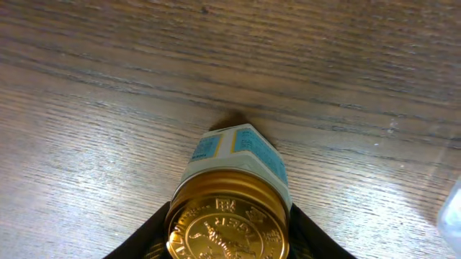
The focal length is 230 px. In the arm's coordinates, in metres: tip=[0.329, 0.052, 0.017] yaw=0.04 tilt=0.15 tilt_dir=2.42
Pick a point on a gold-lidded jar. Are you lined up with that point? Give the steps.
Gold-lidded jar: at (226, 221)
Going straight down, the gripper lands at: (235, 175)
Gap right in the picture: about 0.003 m
Gap up in the picture: about 0.016 m (measured parallel to the ground, though from here the point appears below the landing spot)
Picture right, in the arm's axes = (cos(yaw), sin(yaw)) = (cos(0.04), sin(0.04)) = (0.999, 0.040)
Picture up, in the arm's axes = (-sin(yaw), cos(yaw)) = (-0.040, 0.999)
Move = gap right * picture right + gap up * picture up = 0.003 * (0.999, 0.040) + 0.016 * (-0.040, 0.999) = (0.002, 0.016) m
New position = tip + move = (0.329, 0.052) + (0.002, 0.016) = (0.331, 0.068) m
Distance to move = sqrt(0.002^2 + 0.016^2) = 0.016 m
Lined up (within 0.02 m)? 0.016 < 0.02, so yes
